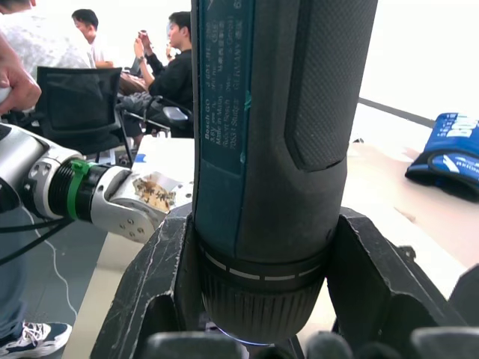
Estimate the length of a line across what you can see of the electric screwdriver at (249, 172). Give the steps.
Actual span: about 3.4 cm
Edge pixels: (195, 172), (346, 172)
Span in the image = 346 - 195 = 151 px
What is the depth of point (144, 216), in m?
0.245
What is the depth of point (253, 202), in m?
0.062
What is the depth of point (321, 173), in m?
0.062
